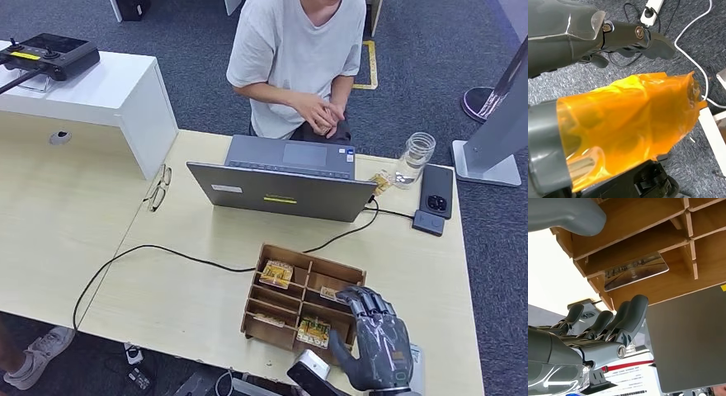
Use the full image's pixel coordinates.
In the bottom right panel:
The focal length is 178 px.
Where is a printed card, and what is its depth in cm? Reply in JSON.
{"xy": [635, 271], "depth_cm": 14.8}
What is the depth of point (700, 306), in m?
0.308
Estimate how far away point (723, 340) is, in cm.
26.5
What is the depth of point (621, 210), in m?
0.158
